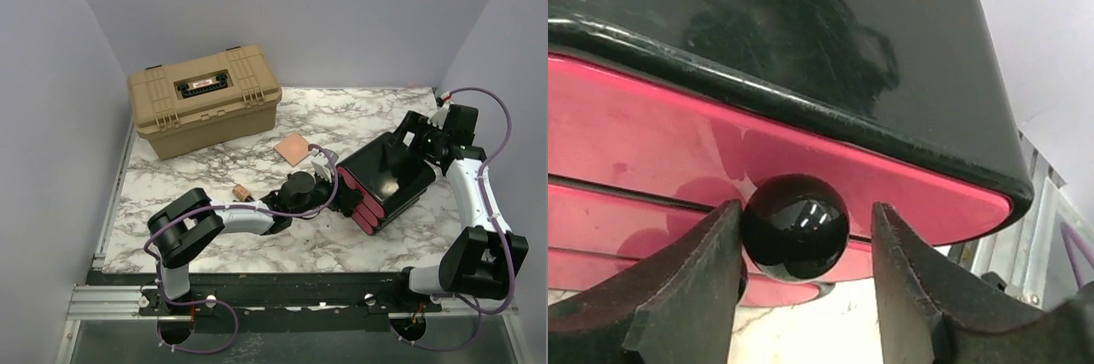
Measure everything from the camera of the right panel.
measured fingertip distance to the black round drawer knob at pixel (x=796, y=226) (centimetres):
1.8
